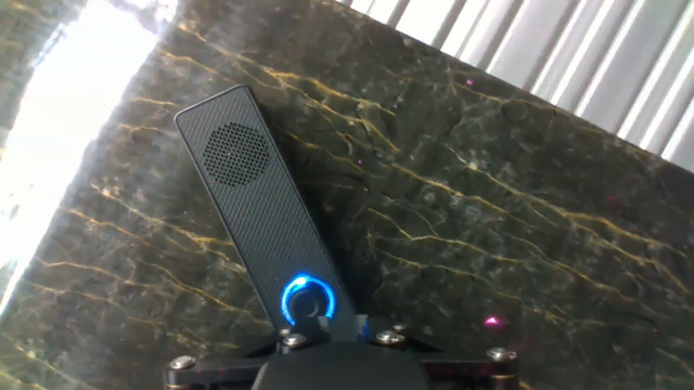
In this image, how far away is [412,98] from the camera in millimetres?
393

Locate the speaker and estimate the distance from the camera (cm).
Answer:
(255, 206), 33.9 cm

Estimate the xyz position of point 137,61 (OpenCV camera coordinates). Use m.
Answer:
(-0.170, -0.103, 0.393)

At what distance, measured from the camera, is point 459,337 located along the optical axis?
1.305 ft

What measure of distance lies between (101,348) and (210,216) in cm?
14.1

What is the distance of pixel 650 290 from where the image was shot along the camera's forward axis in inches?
15.56

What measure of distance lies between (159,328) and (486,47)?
1.142 ft

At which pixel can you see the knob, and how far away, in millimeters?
[307, 301], 335 millimeters

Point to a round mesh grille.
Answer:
(231, 154)

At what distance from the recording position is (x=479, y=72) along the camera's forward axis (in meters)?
0.39

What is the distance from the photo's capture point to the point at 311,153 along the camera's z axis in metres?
0.40

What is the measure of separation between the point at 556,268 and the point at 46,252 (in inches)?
16.26

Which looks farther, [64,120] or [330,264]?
[64,120]

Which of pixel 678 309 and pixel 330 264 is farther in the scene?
pixel 678 309

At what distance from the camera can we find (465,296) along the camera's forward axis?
0.40 m

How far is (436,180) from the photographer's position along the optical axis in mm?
394

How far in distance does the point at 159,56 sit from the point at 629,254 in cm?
40.7

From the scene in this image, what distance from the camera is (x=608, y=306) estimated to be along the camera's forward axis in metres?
0.40

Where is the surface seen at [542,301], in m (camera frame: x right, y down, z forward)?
(0.155, 0.089, 0.396)
